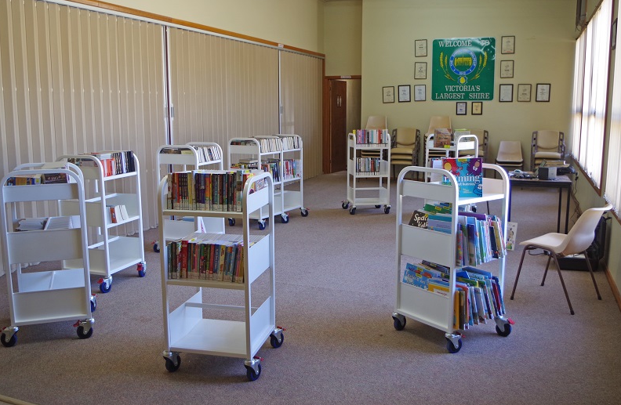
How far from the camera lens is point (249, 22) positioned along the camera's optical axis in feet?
33.2

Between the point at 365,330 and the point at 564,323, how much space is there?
5.02 feet

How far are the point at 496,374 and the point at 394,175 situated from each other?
32.0 ft

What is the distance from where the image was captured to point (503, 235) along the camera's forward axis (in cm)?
409

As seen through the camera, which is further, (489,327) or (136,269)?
(136,269)

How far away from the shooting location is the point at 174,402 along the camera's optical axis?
328cm

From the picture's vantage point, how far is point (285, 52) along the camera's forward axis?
38.5ft

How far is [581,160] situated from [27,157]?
25.7 ft

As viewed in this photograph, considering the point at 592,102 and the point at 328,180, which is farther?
the point at 328,180

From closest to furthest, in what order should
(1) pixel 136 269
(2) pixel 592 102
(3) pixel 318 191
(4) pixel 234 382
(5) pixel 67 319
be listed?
(4) pixel 234 382 → (5) pixel 67 319 → (1) pixel 136 269 → (2) pixel 592 102 → (3) pixel 318 191

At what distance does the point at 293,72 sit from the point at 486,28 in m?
4.19

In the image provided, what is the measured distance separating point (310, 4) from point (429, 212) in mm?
9758

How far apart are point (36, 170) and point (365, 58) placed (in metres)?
9.75

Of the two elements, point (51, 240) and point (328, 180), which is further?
point (328, 180)

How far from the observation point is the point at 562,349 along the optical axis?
3.95 metres

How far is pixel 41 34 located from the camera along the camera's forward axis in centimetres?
592

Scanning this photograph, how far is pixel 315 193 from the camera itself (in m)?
10.8

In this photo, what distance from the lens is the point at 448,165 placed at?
4.10 m

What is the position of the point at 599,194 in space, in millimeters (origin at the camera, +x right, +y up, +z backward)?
(3104, 85, -6198)

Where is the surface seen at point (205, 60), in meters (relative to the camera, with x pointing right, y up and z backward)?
(-1.61, 2.18, -8.78)

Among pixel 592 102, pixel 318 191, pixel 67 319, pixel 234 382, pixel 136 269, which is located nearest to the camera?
pixel 234 382

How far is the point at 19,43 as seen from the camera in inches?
223

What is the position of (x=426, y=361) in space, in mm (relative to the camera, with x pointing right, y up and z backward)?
(768, -1051, -3802)
